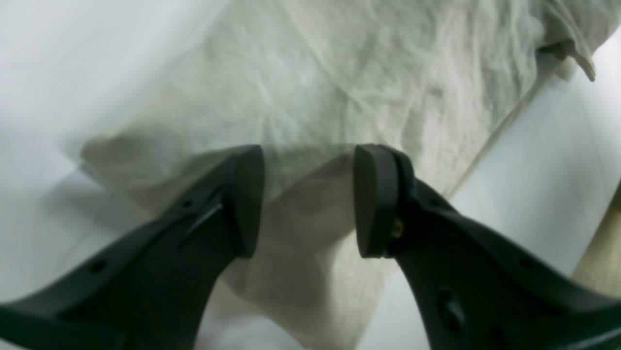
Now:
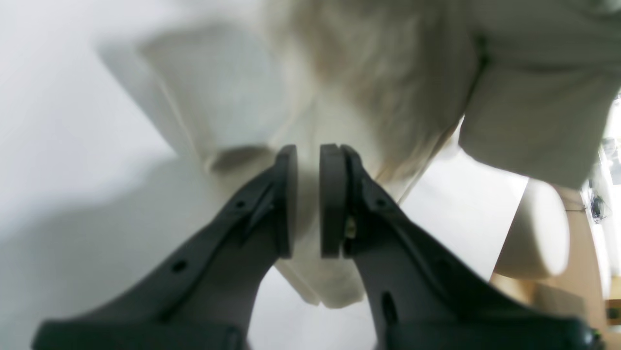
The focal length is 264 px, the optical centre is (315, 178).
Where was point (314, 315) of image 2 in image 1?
hidden
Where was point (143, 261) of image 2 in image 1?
hidden
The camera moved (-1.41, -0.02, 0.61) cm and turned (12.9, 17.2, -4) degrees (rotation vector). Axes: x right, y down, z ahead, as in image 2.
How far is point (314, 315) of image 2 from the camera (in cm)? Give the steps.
Match in image 1: hidden, so can't triangulate
Depth by eye ≈ 13.8 cm
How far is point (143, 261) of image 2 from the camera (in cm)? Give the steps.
Match in image 1: hidden, so can't triangulate
Depth by eye ≈ 10.4 cm
